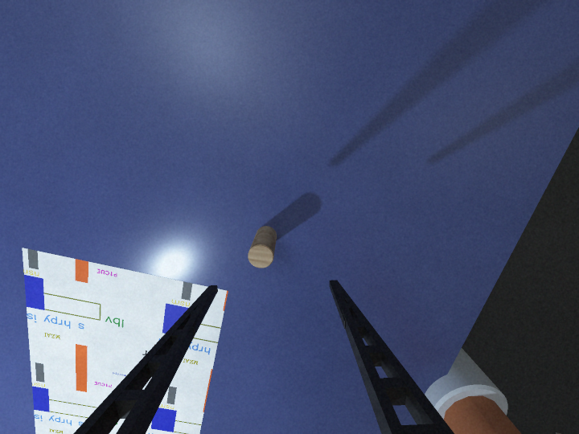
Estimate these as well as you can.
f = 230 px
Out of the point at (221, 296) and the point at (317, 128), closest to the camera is the point at (317, 128).
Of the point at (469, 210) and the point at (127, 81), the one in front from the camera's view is the point at (127, 81).
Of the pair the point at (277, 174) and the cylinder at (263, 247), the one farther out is the point at (277, 174).
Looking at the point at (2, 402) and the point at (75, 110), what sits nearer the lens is the point at (75, 110).
